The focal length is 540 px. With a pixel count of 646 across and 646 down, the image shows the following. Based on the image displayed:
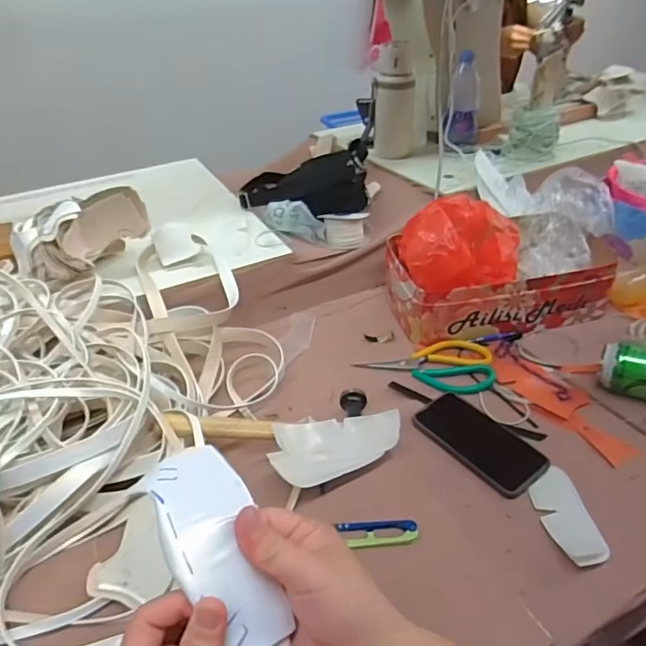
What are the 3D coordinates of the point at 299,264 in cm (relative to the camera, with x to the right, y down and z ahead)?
(-3.8, -9.5, 89.1)

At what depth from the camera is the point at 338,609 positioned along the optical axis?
294 mm

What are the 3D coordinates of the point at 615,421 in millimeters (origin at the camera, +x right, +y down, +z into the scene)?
(357, 120, 663)

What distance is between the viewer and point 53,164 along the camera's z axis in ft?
6.695

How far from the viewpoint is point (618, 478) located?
1.978ft

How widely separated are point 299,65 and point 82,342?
1.954 meters

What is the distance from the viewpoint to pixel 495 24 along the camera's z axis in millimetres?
1162

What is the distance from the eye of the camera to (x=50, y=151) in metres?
2.013

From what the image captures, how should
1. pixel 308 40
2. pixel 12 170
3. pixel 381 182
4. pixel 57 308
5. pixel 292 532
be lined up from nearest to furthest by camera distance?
1. pixel 292 532
2. pixel 57 308
3. pixel 381 182
4. pixel 12 170
5. pixel 308 40

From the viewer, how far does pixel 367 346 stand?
81.2 cm

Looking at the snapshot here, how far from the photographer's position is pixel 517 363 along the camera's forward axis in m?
0.746

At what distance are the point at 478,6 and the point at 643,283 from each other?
0.668 metres

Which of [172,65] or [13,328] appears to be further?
[172,65]

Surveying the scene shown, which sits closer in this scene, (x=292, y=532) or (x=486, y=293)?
(x=292, y=532)

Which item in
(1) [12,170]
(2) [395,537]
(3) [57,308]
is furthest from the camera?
(1) [12,170]

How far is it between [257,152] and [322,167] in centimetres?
145.0

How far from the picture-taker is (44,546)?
52.4 cm

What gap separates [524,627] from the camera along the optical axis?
18.33 inches

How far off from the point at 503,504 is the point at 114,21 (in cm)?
207.4

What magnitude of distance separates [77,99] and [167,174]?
44.02 inches

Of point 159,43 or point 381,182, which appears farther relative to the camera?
point 159,43

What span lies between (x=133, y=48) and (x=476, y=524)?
207.9 cm

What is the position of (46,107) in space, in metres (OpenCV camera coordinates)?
(-0.986, -0.768, 1.941)
